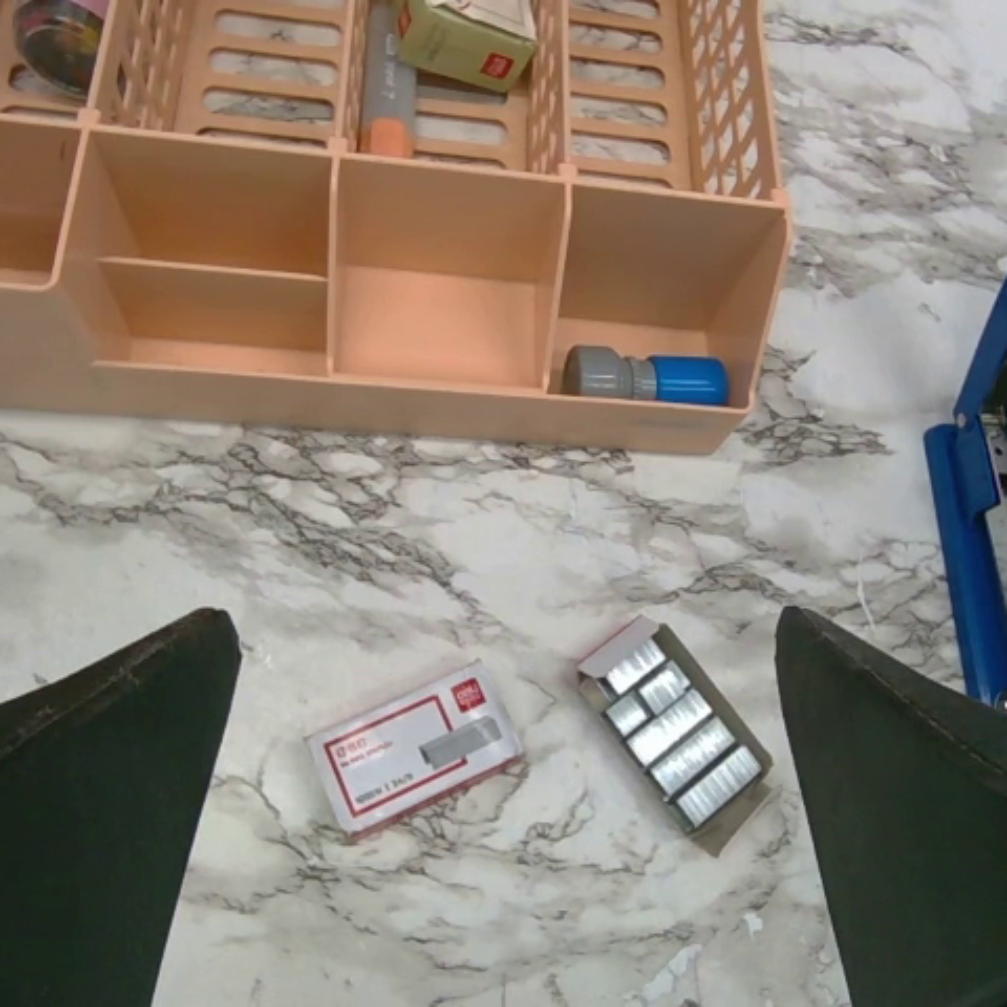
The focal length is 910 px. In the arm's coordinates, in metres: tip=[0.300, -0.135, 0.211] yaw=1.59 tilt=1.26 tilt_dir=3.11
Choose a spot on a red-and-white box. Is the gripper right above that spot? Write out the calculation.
Red-and-white box: pixel (416, 743)
Going straight down, the gripper lands at: (426, 763)
Offset right in the image ≈ -0.004 m
Offset up in the image ≈ 0.007 m
Image right, in the arm's axes = (cos(yaw), sin(yaw)) = (cos(1.59), sin(1.59)) = (-0.019, 1.000)
Image up, in the arm's axes = (-sin(yaw), cos(yaw)) = (-1.000, -0.019)
Move = offset right × image right + offset up × image up = -0.004 × (-0.019, 1.000) + 0.007 × (-1.000, -0.019) = (-0.007, -0.004) m
Goal = tip + move = (0.300, -0.135) + (-0.007, -0.004) = (0.293, -0.139) m
Length of the move = √((-0.007)² + (-0.004)²) = 0.008 m
Lined up (within 0.02 m)? 0.008 < 0.02, so yes
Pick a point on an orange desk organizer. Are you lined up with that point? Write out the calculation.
Orange desk organizer: pixel (282, 275)
Going straight down, the gripper lands at: (426, 763)
Offset right in the image ≈ -0.062 m
Offset up in the image ≈ 0.160 m
Image right, in the arm's axes = (cos(yaw), sin(yaw)) = (cos(1.59), sin(1.59)) = (-0.019, 1.000)
Image up, in the arm's axes = (-sin(yaw), cos(yaw)) = (-1.000, -0.019)
Move = offset right × image right + offset up × image up = -0.062 × (-0.019, 1.000) + 0.160 × (-1.000, -0.019) = (-0.159, -0.065) m
Goal = tip + move = (0.300, -0.135) + (-0.159, -0.065) = (0.141, -0.200) m
Length of the move = √((-0.159)² + (-0.065)²) = 0.172 m
Lined up (within 0.02 m)? 0.172 ≥ 0.02, so no
